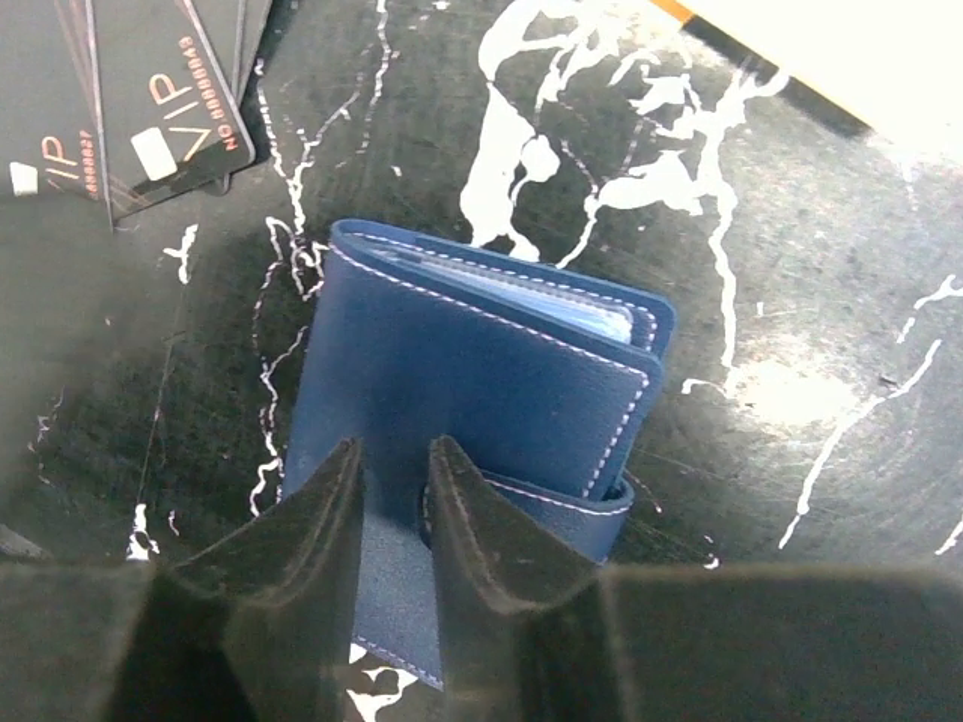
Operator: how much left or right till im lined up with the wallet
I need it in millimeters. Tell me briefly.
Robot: That's 17mm right.
